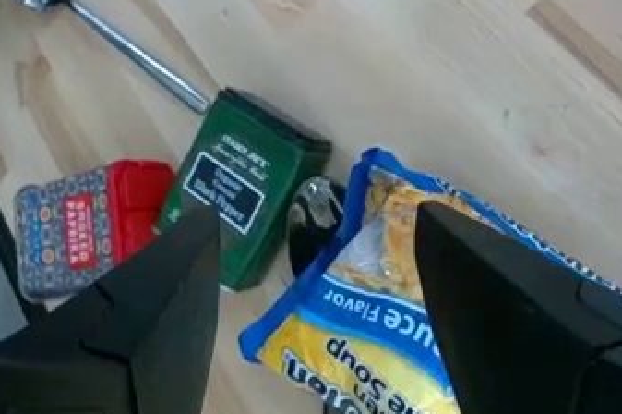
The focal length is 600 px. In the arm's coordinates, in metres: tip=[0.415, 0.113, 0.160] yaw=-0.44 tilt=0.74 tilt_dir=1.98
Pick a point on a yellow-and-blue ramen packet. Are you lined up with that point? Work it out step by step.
Yellow-and-blue ramen packet: at (397, 305)
Spot straight below the gripper: (529, 216)
Error right in the image ≈ -0.036 m
Error up in the image ≈ -0.032 m
Image right, in the arm's axes = (cos(yaw), sin(yaw)) = (cos(-0.44), sin(-0.44)) = (0.905, -0.426)
Image up, in the arm's axes = (-sin(yaw), cos(yaw)) = (0.426, 0.905)
Move = error right × image right + error up × image up = -0.036 × (0.905, -0.426) + (-0.032) × (0.426, 0.905) = (-0.046, -0.014) m
Target = tip + move = (0.415, 0.113) + (-0.046, -0.014) = (0.369, 0.099) m
Distance to move = √((-0.046)² + (-0.014)²) = 0.048 m
Lined up (within 0.02 m)? 0.048 ≥ 0.02, so no
